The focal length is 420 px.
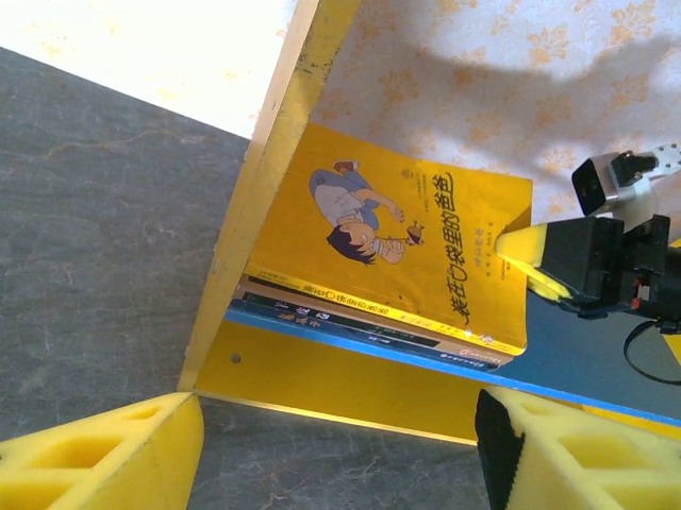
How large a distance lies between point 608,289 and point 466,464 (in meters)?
0.244

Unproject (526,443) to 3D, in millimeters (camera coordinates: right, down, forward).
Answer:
(32, 31, 69)

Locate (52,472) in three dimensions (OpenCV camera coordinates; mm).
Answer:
(-42, 32, 62)

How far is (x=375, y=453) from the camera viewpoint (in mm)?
400

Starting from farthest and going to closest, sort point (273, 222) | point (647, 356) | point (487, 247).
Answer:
point (647, 356) > point (487, 247) > point (273, 222)

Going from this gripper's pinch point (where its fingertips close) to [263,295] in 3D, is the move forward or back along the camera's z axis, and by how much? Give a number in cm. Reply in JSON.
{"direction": "forward", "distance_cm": 16.3}

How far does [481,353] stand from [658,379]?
0.251m

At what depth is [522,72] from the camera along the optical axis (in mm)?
543

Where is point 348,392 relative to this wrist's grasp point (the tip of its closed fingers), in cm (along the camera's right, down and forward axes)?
(1.2, 10.1, 32.1)

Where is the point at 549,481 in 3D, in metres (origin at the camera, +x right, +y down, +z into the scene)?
(0.032, 0.034, 0.062)

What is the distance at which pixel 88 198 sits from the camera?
0.440 metres

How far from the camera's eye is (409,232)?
0.314 metres

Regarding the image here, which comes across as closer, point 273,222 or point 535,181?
point 273,222

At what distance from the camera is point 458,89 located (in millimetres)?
561

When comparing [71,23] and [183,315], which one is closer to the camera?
[183,315]

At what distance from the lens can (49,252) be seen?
386mm

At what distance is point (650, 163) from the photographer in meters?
0.315

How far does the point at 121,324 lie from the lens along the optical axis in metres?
0.374

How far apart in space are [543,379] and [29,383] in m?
0.409

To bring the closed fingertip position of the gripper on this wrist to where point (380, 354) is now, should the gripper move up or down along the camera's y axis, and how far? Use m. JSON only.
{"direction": "down", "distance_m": 0.037}

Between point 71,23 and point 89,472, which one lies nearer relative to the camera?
point 89,472

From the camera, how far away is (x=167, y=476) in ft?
0.259

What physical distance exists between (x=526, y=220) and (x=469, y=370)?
0.129m

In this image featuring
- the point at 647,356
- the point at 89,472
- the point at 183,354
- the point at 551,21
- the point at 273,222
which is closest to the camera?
the point at 89,472

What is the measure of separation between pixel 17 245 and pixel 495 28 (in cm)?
56.7

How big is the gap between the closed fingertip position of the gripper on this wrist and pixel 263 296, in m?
0.169

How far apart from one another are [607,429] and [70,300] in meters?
0.410
